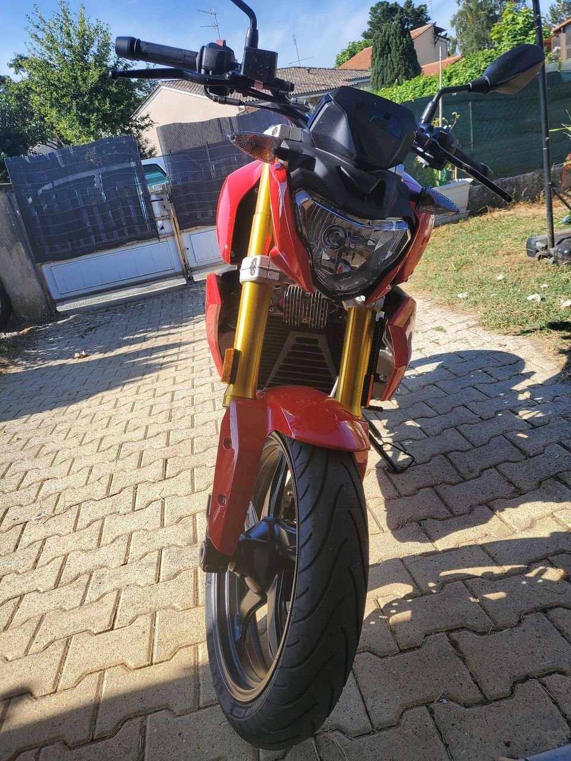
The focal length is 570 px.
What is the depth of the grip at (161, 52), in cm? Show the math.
Opposite edges: (115, 45), (196, 63)
True size ≈ 15.4 cm
Apparent size = √((196 - 115)² + (63 - 45)²) = 83 px
Distance = focal length · true size / apparent size = 570 · 15.4 / 83 = 105.8 cm
